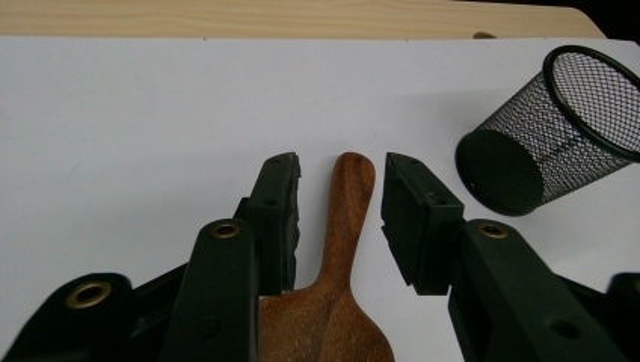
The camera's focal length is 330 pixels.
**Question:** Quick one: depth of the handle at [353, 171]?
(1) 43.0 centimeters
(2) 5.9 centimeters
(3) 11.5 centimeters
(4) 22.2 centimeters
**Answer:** (4) 22.2 centimeters

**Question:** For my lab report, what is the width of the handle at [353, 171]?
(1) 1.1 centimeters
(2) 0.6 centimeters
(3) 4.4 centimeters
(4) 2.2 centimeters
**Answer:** (4) 2.2 centimeters

